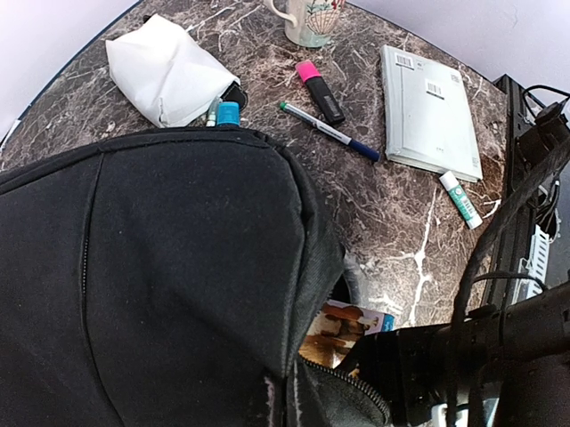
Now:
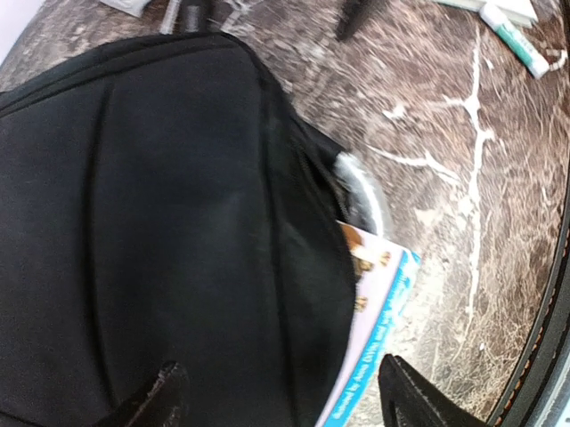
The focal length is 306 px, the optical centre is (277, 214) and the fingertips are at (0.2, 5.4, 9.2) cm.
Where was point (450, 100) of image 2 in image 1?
[405, 254]
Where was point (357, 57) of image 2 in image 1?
[347, 220]
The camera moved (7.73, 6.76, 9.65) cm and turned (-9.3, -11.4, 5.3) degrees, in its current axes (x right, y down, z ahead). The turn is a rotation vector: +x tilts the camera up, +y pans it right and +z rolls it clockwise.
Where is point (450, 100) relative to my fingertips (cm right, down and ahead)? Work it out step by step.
Same point in image 1: (405, 254)
Lens distortion: too large to triangulate
Depth by eye ≈ 20.3 cm
Right of the camera ≈ 13.6 cm
Down from the camera ≈ -9.0 cm
Offset = (right, down, depth) − fingertips = (13.6, -9.0, 20.3) − (0.2, 5.4, 9.2) = (13.4, -14.4, 11.1) cm
Between the fingers? no
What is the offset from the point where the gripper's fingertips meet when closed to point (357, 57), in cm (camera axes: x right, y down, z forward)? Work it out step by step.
Same point in image 1: (347, 220)
Lens distortion: too large to triangulate
Depth by eye ≈ 21.7 cm
Right of the camera ≈ 6.4 cm
Down from the camera ≈ -12.6 cm
Offset = (right, down, depth) − fingertips = (6.4, -12.6, 21.7) − (0.2, 5.4, 9.2) = (6.2, -18.0, 12.5) cm
Between the fingers? no
